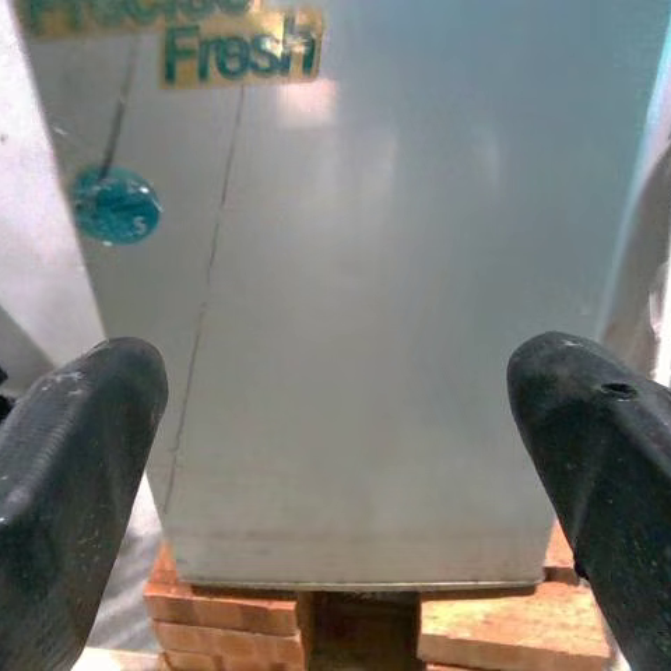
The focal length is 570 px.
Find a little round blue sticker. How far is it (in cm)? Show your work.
Location: (116, 206)
Edges: (117, 168), (117, 245)
Size in pixels = 245 - 168 = 77 px
Real size ≈ 6.4 cm
Depth = focal length · real size / size in pixels = 570 · 6.4 / 77 = 47.4 cm
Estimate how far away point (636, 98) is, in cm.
39.0
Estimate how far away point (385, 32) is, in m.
0.375
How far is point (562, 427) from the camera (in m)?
0.085
